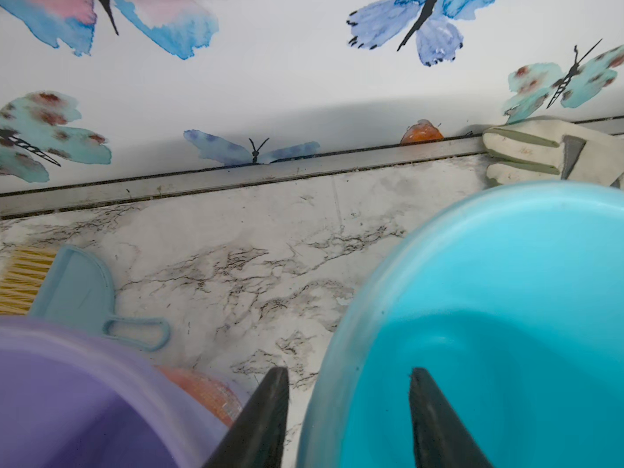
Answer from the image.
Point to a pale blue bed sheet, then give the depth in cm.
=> Not in frame
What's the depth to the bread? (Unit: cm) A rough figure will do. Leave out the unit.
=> No bread in view
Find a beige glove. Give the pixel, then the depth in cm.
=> <557, 153>, 35 cm
